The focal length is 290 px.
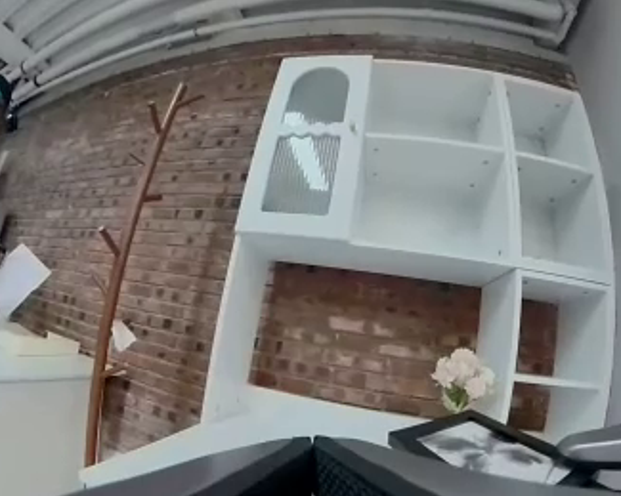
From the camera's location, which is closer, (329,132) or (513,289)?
(513,289)

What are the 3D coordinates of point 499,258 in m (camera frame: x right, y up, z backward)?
(0.447, -0.014, -0.618)

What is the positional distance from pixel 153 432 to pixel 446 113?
65.68 inches

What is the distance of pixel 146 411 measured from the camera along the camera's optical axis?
0.962m

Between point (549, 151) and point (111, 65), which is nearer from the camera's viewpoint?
point (549, 151)

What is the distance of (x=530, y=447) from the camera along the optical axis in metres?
0.189

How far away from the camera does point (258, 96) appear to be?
1.356 meters

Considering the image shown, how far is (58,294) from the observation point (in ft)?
4.096

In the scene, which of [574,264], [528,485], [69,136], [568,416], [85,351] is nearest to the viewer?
[528,485]

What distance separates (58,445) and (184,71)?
196.4 cm

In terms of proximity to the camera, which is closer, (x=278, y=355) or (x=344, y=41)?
(x=278, y=355)

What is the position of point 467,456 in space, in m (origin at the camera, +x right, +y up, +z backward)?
(0.141, -0.181, -0.196)

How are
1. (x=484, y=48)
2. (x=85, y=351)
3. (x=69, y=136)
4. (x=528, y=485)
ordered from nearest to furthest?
(x=528, y=485) → (x=85, y=351) → (x=484, y=48) → (x=69, y=136)

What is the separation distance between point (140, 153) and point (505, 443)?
1.767 meters

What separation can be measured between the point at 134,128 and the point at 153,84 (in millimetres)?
353

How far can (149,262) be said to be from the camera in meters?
1.174

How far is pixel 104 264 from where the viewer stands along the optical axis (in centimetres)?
123.3

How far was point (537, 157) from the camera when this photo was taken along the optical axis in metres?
0.680

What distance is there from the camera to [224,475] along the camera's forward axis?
6.7cm

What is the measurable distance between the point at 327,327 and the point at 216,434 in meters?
0.493

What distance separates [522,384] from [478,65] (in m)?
1.419

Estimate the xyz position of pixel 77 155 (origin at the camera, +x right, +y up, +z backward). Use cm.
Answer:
(-148.4, 64.6, -156.6)

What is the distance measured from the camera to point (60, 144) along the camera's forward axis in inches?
65.88
